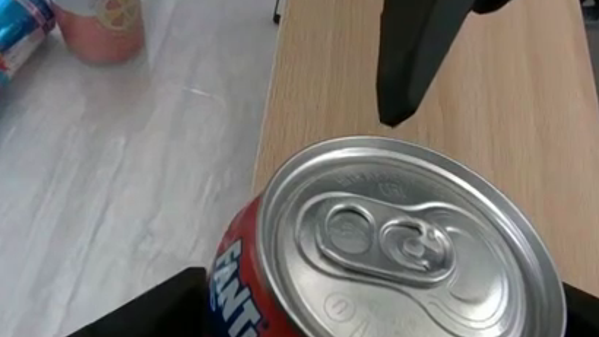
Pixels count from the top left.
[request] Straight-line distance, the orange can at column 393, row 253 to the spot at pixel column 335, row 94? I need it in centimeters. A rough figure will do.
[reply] 17 centimeters
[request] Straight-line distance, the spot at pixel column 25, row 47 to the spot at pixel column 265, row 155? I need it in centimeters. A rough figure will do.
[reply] 25 centimeters
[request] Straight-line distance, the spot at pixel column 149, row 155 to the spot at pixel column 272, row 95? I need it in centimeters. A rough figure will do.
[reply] 17 centimeters
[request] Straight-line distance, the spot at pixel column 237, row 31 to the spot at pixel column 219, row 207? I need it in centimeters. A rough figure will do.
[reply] 18 centimeters
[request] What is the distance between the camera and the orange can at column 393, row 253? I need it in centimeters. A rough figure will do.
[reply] 8 centimeters
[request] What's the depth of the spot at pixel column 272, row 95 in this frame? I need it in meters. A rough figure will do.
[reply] 0.24 meters
